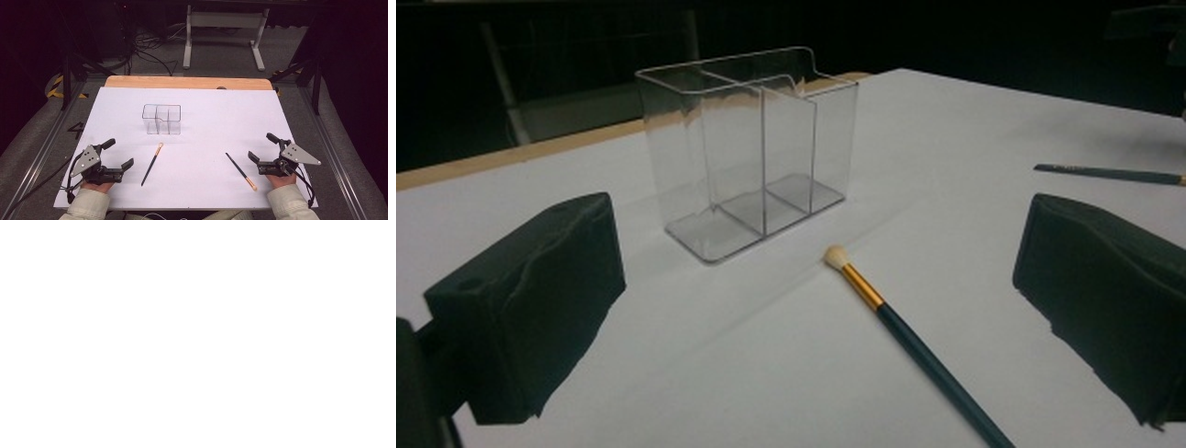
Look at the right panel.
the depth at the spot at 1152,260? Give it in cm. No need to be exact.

I'd say 6 centimeters.

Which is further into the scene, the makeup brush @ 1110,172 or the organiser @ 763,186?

That's the makeup brush.

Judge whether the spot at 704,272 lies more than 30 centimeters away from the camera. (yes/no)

No.

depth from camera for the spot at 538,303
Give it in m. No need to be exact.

Somewhere near 0.06 meters.

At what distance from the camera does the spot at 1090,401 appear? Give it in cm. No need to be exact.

It's 16 centimeters away.

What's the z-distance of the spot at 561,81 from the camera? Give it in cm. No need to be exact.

I'd say 163 centimeters.

